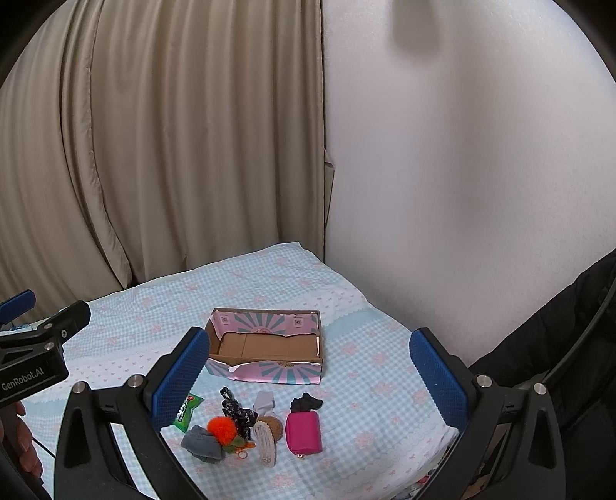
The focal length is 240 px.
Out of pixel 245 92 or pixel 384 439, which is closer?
pixel 384 439

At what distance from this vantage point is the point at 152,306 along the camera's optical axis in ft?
2.475

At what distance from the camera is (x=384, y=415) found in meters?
0.451

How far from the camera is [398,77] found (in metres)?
0.576

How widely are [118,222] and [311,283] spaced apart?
0.903 metres

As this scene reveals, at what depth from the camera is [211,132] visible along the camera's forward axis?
2.688 ft

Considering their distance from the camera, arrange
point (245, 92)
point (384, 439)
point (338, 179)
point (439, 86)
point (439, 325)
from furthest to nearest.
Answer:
1. point (338, 179)
2. point (245, 92)
3. point (439, 325)
4. point (439, 86)
5. point (384, 439)

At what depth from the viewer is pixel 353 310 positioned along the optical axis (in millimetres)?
789

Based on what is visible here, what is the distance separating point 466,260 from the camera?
1.947 feet

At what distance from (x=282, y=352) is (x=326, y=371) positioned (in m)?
0.139

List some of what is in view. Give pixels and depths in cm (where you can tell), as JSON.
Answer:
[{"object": "green tissue pack", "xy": [188, 412], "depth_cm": 43.8}, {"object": "grey sock", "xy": [203, 444], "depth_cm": 33.3}, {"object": "black hair tie", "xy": [306, 403]}, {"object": "pink pouch", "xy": [303, 433], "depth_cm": 39.5}, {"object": "orange pompom", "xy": [222, 428], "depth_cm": 38.1}, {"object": "light blue checked sheet", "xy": [366, 365], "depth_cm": 58.6}]

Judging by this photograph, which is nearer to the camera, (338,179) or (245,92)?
(245,92)

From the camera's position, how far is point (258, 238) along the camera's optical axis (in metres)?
1.169

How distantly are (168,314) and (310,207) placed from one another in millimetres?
856

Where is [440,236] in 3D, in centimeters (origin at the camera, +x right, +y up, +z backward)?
(41.4, 8.3, -66.2)

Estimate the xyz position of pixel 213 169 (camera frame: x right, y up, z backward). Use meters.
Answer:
(-0.408, 0.398, -0.902)

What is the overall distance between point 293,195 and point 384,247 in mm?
537

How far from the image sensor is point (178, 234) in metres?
0.992
